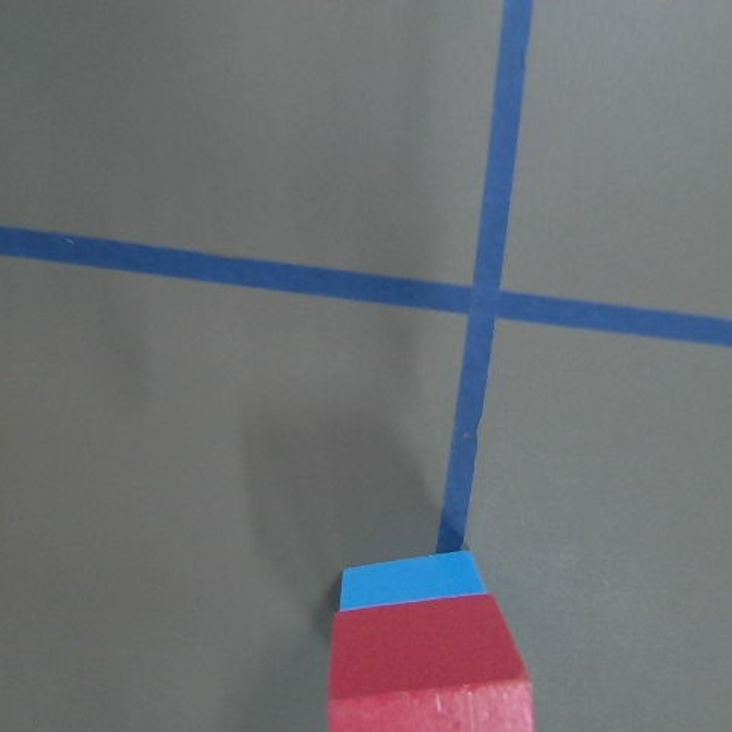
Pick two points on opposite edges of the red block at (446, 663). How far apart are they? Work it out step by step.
Actual size ≈ 5.1 cm
Edge pixels: (331, 663), (522, 663)
Size in pixels = 522 − 331 = 191 px
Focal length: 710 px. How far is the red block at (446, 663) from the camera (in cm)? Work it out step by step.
Depth = focal length × actual size ÷ size in pixels = 710 × 5.1 ÷ 191 = 19.0 cm
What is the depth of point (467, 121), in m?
0.260
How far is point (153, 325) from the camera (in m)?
0.262
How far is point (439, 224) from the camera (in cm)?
26.5
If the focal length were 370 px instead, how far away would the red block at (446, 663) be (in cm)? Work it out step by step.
Depth = focal length × actual size ÷ size in pixels = 370 × 5.1 ÷ 191 = 9.9 cm
